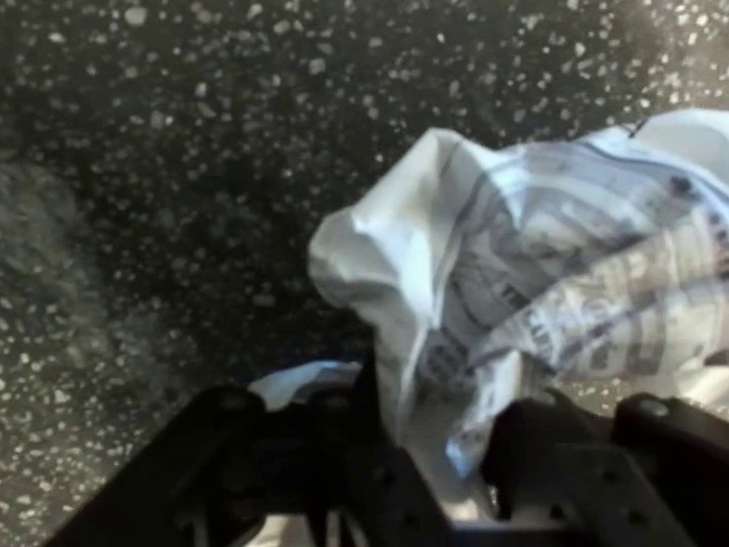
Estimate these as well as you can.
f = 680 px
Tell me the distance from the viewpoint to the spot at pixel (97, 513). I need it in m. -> The depth is 0.091 m.
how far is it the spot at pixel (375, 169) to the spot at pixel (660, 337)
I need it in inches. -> roughly 2.6 in
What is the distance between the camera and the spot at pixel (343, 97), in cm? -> About 14.5 cm.
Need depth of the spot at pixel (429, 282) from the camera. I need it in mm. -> The spot at pixel (429, 282) sits about 123 mm away.
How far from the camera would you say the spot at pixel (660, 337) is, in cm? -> I'd estimate 12.4 cm.
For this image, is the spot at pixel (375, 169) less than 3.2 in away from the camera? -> no
